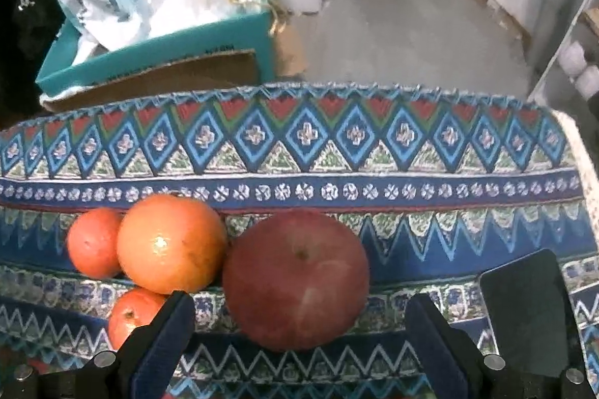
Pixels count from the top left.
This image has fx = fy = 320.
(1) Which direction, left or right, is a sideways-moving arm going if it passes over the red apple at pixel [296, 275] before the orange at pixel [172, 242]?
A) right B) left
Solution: B
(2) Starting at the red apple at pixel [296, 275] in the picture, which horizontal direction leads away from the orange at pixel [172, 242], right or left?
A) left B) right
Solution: B
